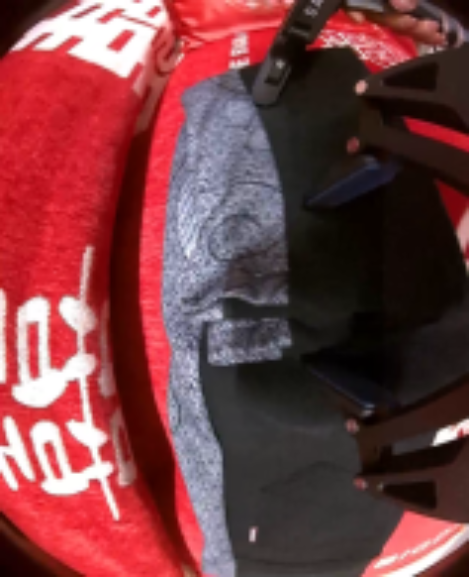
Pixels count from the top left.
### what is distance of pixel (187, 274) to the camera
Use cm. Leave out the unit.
12.7

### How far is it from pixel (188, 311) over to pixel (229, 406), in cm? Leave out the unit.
6.6

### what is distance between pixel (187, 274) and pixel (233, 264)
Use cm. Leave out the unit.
2.8

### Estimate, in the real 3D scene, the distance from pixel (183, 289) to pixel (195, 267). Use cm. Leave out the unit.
1.5

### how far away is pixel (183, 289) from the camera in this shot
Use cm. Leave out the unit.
12.8

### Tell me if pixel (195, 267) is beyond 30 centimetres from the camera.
No.

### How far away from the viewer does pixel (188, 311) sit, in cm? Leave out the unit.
12.7

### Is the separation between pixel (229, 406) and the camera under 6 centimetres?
No.

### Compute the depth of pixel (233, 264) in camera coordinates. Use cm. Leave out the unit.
12.3

